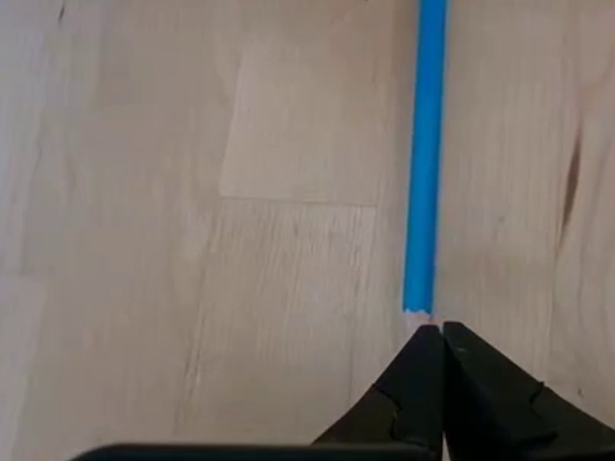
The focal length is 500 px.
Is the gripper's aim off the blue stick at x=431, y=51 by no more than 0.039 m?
No

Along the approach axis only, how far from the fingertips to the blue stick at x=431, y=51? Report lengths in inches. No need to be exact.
I'd say 2 in.

